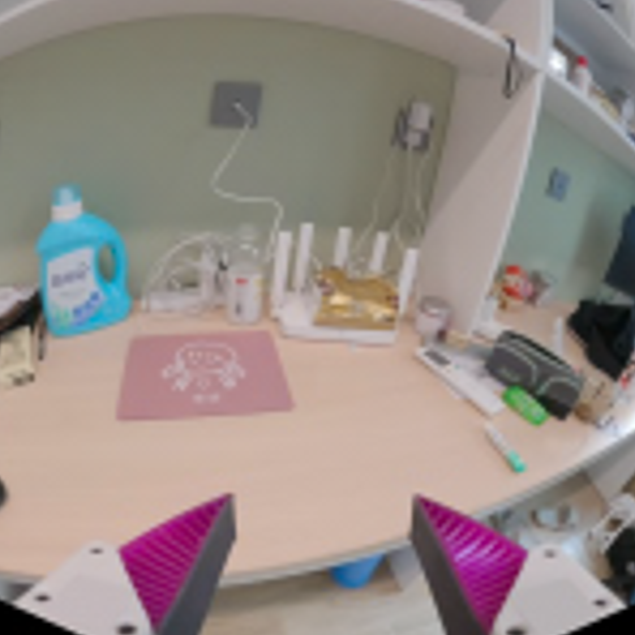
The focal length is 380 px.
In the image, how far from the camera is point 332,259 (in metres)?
0.845

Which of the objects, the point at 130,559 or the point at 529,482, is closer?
the point at 130,559

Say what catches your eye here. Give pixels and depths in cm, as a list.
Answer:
- blue bottle (83, 272): 56.4 cm
- pink mat (208, 375): 56.7 cm
- light wooden desk (336, 452): 47.1 cm

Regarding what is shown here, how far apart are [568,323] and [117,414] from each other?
1.199 meters

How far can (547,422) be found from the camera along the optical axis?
1.909 ft

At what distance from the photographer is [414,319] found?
0.836 metres

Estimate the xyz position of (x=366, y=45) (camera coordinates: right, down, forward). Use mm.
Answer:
(96, -567, 609)

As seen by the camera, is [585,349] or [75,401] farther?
[585,349]

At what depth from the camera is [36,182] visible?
54.7 cm

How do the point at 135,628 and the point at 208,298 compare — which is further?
the point at 208,298

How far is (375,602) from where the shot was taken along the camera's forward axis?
2.915ft

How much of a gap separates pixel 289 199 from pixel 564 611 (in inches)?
30.33

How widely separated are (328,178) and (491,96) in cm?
39.2

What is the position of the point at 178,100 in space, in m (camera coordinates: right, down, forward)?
(-0.257, -0.414, 0.579)

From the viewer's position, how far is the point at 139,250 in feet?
2.301

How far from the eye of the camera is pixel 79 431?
42.1 centimetres

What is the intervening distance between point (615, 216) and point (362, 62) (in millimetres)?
1152

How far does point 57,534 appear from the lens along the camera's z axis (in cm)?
28.5
